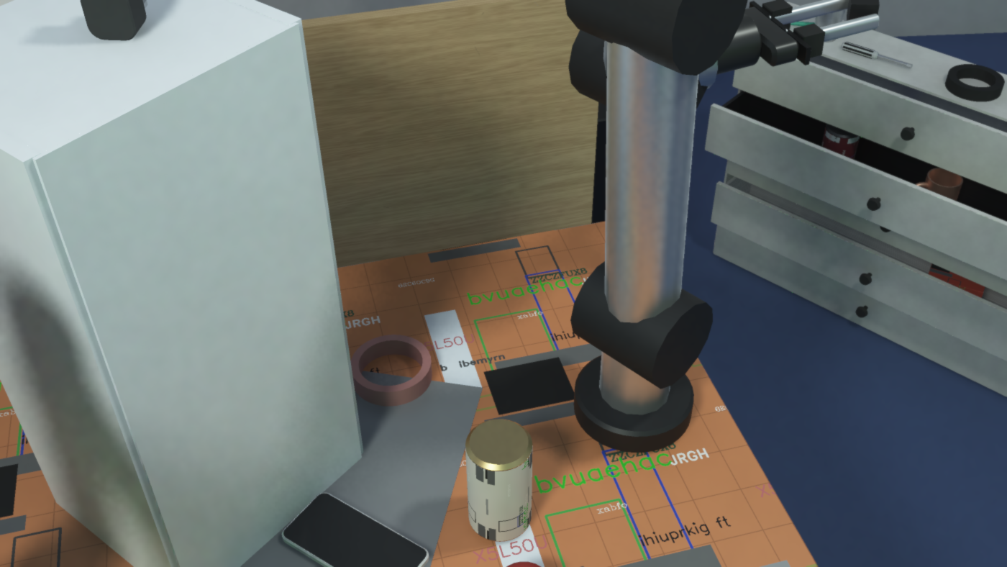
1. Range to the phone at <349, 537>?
Roughly 109.2 cm
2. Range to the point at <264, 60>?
Roughly 82.5 cm
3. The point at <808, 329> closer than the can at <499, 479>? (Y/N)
N
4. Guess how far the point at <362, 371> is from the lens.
Roughly 128.4 cm
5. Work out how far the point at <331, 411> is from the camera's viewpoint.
Roughly 109.7 cm
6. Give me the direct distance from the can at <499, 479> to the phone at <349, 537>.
Roughly 18.3 cm
